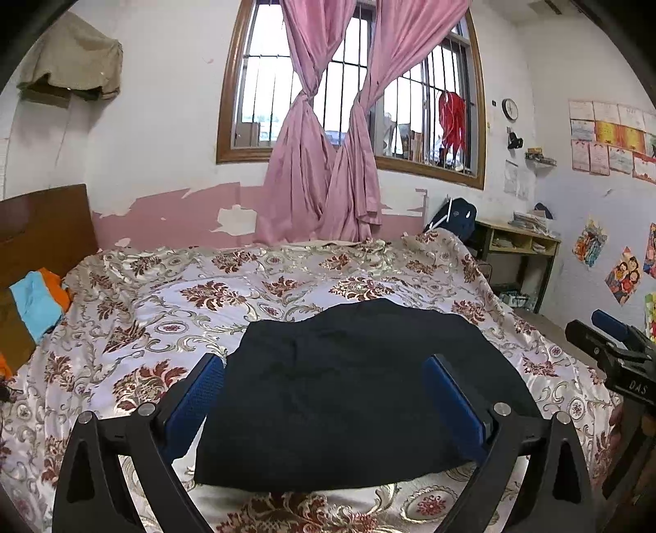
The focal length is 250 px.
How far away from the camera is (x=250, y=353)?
14.14 inches

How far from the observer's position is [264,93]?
1.073m

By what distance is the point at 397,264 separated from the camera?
3.834ft

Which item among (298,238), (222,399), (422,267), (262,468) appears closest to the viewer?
(262,468)

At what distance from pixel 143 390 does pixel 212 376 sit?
13.79 inches

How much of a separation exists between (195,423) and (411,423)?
0.248m

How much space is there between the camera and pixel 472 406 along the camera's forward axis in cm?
6.8

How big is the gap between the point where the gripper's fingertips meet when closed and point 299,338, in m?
0.256

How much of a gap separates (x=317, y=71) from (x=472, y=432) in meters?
1.560

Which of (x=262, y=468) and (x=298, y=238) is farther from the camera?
(x=298, y=238)

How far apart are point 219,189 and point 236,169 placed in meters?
0.139

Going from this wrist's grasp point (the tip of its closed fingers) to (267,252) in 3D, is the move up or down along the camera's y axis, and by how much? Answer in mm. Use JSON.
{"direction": "up", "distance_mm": 183}

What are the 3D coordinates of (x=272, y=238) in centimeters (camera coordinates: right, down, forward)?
(-27.9, -25.7, 131.6)

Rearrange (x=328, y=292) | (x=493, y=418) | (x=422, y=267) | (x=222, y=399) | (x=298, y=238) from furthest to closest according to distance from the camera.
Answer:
(x=298, y=238), (x=422, y=267), (x=328, y=292), (x=222, y=399), (x=493, y=418)

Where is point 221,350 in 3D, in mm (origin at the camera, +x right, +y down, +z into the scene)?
(-208, 131, 471)

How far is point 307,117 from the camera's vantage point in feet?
3.655

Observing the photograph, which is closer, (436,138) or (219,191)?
(219,191)

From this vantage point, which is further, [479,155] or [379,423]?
[479,155]

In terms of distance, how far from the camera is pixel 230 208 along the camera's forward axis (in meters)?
1.242

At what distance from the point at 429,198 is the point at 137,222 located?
1789 mm

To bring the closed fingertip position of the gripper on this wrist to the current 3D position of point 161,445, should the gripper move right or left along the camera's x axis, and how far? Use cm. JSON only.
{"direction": "left", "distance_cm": 5.1}

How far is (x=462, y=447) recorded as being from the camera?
0.065 metres

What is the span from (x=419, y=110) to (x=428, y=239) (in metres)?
0.897

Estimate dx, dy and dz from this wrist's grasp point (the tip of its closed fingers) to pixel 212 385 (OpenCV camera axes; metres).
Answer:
(-0.048, 0.008, -0.034)

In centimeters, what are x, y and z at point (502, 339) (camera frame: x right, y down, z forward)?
(60.0, 17.8, 68.2)

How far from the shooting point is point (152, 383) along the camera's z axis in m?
0.326

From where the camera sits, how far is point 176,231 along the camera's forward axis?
121.5 cm
